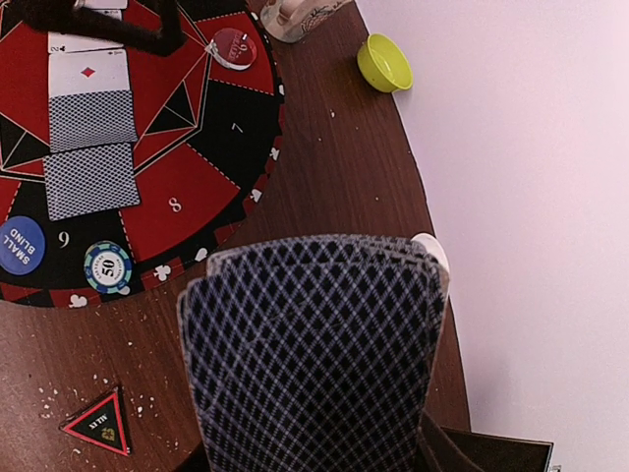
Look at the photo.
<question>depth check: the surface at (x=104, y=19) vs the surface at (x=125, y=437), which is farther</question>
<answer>the surface at (x=125, y=437)</answer>
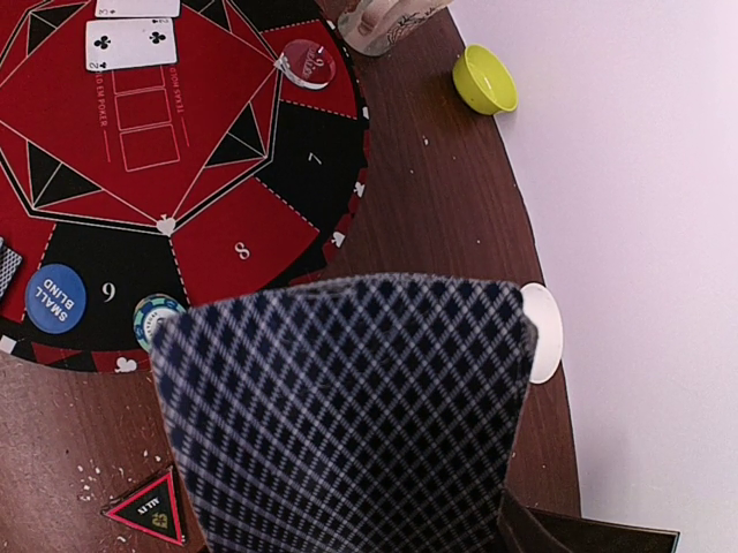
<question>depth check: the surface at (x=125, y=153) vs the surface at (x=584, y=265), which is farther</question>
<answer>the surface at (x=584, y=265)</answer>
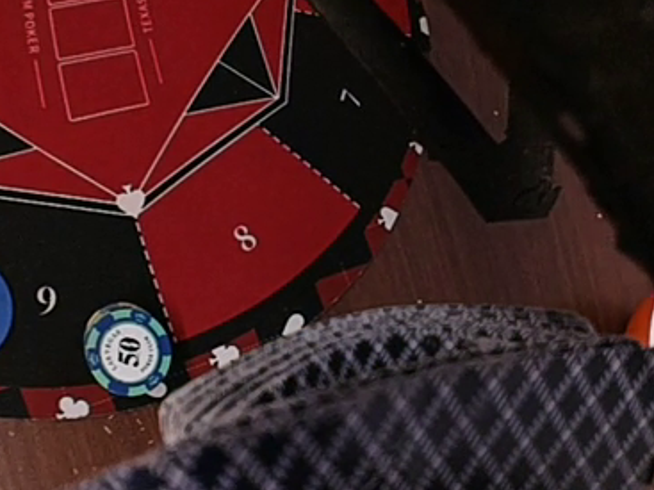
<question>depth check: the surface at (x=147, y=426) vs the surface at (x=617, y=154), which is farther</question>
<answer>the surface at (x=147, y=426)</answer>
